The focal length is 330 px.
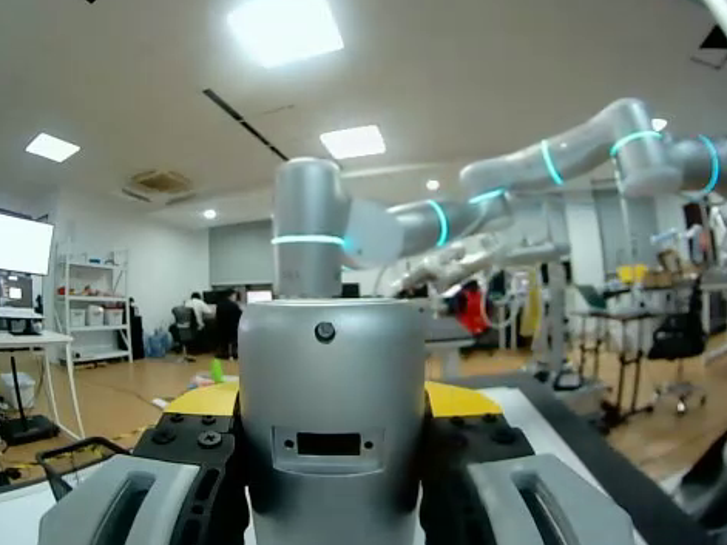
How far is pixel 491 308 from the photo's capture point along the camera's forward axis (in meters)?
5.135

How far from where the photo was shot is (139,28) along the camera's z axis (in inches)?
49.30

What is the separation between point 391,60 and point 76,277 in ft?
15.950

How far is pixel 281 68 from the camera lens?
2014 mm

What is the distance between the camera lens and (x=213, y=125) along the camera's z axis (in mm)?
2641

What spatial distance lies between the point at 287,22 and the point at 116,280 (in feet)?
15.103

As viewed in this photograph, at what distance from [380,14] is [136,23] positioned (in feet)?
5.164

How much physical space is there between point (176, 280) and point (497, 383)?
5.846m

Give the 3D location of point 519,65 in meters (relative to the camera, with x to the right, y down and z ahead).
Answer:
(1.293, -1.608, 2.016)

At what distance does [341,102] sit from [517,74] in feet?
5.140

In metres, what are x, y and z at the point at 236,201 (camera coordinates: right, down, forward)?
(-1.905, -1.056, 4.593)

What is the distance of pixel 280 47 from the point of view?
1690 millimetres

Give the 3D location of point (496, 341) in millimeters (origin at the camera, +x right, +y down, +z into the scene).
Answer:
(2097, 1120, 4802)

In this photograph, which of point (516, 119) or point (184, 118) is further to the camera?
point (516, 119)

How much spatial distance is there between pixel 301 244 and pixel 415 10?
6.463 feet

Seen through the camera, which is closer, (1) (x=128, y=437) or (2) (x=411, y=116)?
(1) (x=128, y=437)

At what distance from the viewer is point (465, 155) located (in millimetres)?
3744

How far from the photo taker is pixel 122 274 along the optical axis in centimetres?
415.2

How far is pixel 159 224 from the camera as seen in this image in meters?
4.945

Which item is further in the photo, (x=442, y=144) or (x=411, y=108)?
(x=442, y=144)

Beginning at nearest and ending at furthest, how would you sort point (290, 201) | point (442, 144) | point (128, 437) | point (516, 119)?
1. point (290, 201)
2. point (128, 437)
3. point (516, 119)
4. point (442, 144)

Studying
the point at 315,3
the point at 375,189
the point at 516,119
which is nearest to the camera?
the point at 315,3

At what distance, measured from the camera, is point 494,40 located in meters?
1.766
